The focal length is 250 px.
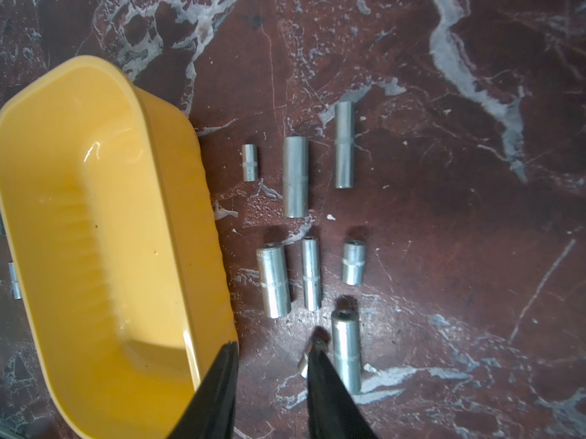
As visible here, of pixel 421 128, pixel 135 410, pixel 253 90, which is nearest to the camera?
pixel 421 128

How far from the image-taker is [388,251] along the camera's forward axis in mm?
164

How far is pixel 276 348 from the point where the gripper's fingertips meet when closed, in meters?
0.11

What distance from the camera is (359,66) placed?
0.501 ft

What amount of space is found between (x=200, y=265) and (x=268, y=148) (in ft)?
0.29

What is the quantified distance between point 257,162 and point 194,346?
11.9cm

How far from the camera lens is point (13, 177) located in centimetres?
17.8

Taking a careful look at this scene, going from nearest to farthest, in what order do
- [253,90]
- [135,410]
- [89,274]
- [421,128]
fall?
[421,128]
[253,90]
[135,410]
[89,274]

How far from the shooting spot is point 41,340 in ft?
0.61

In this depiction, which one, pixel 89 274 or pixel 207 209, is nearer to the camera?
pixel 207 209

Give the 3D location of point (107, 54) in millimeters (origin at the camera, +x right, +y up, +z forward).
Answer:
(-166, 137, 203)

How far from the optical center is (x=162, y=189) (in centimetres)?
13.0

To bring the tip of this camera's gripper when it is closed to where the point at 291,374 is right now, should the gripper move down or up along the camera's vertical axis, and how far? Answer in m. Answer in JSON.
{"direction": "down", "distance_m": 0.065}

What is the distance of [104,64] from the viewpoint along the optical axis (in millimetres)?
125

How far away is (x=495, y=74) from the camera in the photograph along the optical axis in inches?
5.39

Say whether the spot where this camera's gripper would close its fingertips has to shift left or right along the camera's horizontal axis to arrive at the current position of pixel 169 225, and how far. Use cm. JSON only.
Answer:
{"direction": "left", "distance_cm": 6.1}

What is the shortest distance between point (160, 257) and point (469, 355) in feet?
0.77

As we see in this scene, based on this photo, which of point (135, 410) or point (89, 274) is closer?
point (135, 410)

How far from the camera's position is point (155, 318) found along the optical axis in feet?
0.74

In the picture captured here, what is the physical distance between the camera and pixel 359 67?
15.3 cm

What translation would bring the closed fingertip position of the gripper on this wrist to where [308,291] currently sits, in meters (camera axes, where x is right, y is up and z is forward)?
(0.018, 0.003, 0.077)

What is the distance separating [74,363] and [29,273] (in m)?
0.08

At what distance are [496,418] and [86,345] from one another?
1.028 feet

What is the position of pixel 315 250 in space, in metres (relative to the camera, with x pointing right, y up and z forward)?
(0.014, -0.019, 0.168)

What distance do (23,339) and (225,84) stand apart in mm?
432

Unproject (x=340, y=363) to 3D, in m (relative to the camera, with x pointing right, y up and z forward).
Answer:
(0.030, -0.089, 0.170)

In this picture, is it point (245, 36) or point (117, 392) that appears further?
point (117, 392)
